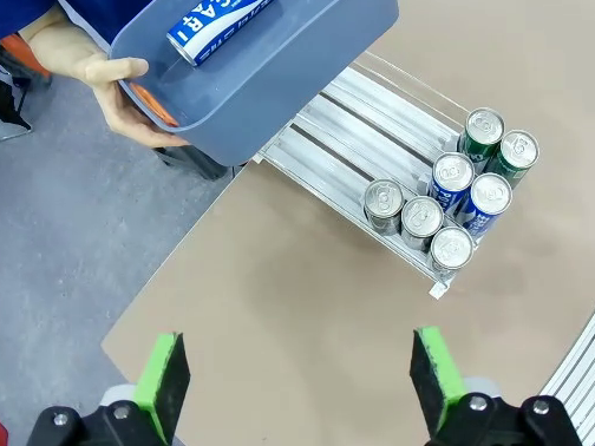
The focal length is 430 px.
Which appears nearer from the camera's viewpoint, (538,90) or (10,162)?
(538,90)

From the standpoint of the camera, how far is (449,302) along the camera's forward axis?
0.589 m

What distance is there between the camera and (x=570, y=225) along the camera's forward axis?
56.8 centimetres

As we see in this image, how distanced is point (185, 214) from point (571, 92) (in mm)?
1445

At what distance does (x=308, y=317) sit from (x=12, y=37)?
202.3 centimetres

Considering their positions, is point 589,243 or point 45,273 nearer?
point 589,243

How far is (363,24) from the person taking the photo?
0.392 metres

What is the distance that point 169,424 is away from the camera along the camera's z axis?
0.397ft

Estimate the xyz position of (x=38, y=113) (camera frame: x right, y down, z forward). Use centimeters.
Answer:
(-146.7, -60.3, 204.3)

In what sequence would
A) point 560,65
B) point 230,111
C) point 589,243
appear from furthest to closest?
point 560,65, point 589,243, point 230,111

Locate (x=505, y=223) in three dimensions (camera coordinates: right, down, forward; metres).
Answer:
(0.315, 0.003, 0.593)

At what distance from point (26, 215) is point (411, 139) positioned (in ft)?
6.586

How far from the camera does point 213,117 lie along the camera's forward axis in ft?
1.137

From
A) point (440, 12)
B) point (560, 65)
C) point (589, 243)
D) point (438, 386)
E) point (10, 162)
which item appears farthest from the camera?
point (10, 162)

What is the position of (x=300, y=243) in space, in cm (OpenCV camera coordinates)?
(0.5, 3.2, 65.7)

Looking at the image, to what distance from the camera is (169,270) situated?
0.695 metres

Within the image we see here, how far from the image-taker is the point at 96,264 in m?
1.728

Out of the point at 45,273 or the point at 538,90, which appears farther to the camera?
the point at 45,273

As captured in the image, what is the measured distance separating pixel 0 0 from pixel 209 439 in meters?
0.722

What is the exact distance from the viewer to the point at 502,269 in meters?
0.580

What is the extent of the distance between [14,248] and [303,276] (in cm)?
190.3

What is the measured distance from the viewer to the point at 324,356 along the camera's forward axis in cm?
61.1

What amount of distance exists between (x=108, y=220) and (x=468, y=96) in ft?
5.250
